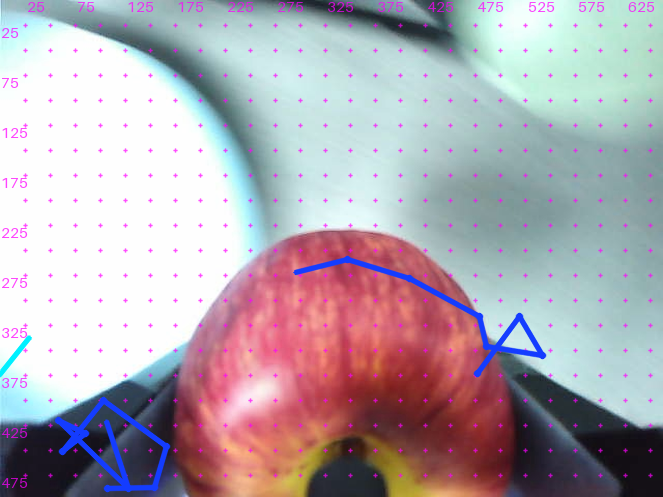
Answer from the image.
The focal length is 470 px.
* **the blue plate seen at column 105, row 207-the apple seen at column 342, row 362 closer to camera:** the apple
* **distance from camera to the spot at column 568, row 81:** 199 mm
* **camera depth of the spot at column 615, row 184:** 199 mm
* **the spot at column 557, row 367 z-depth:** 208 mm
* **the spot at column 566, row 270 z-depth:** 205 mm
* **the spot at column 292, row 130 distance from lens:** 225 mm
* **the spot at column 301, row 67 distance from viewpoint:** 221 mm
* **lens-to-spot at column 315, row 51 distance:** 220 mm
